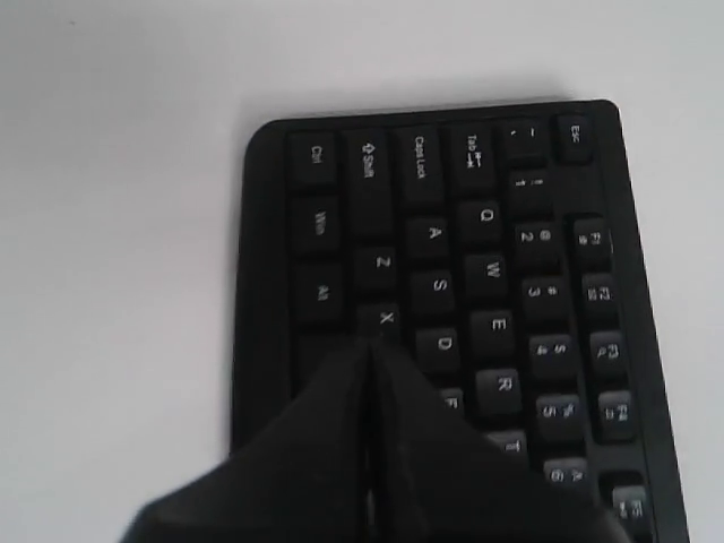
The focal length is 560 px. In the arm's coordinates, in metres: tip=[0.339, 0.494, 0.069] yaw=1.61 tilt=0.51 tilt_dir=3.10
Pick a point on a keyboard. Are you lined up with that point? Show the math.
Keyboard: at (468, 236)
Spot straight below the gripper: (349, 375)
Error right in the picture ≈ 0.040 m
Error up in the picture ≈ 0.049 m
Picture right, in the arm's axes = (cos(yaw), sin(yaw)) = (cos(1.61), sin(1.61)) = (-0.039, 0.999)
Picture up, in the arm's axes = (-sin(yaw), cos(yaw)) = (-0.999, -0.039)
Move = error right × picture right + error up × picture up = 0.040 × (-0.039, 0.999) + 0.049 × (-0.999, -0.039) = (-0.051, 0.038) m
Goal = tip + move = (0.339, 0.494) + (-0.051, 0.038) = (0.288, 0.532) m
Distance to move = √((-0.051)² + 0.038²) = 0.064 m
Lined up (within 0.02 m)? 0.064 ≥ 0.02, so no
